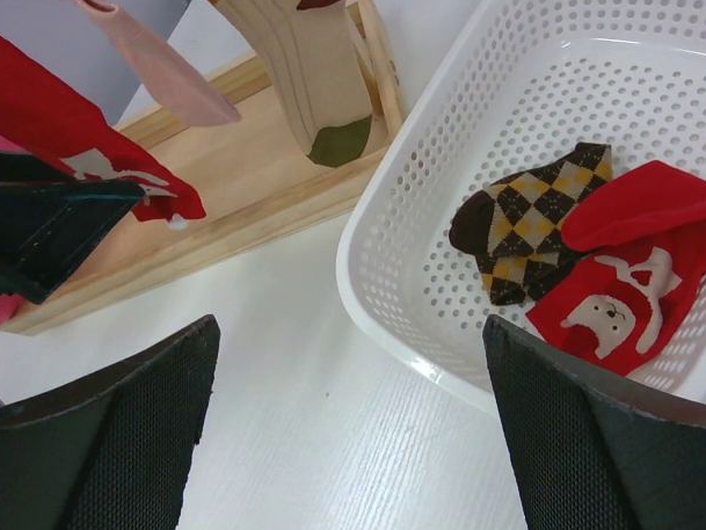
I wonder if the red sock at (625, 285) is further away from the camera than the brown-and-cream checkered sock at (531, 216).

Nope.

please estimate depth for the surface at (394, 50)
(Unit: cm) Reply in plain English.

The depth of the surface at (394, 50) is 51.2 cm.

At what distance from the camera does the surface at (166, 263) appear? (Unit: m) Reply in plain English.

The surface at (166, 263) has a depth from the camera of 0.492 m.

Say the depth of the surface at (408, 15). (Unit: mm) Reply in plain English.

Relative to the camera, the surface at (408, 15) sits at a depth of 523 mm.

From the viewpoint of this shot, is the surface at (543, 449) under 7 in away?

Yep.

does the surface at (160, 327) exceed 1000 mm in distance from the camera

Nope.

